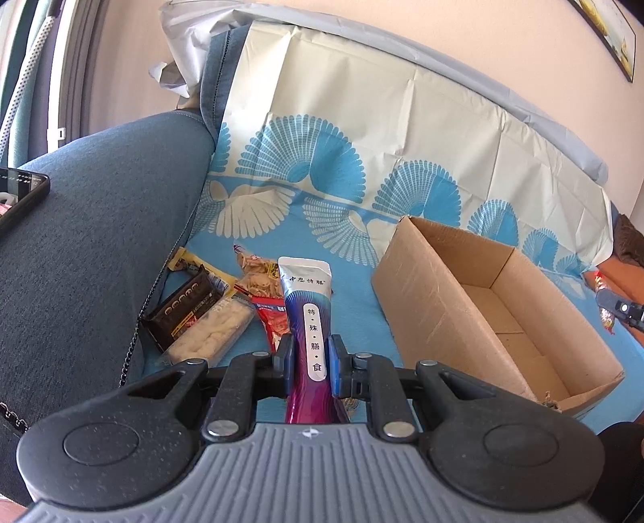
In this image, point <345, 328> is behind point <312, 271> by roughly 22.9 cm.
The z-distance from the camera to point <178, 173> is 35.2 cm.
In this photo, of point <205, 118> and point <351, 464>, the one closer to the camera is point <351, 464>.
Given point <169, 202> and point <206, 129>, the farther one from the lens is point <206, 129>.
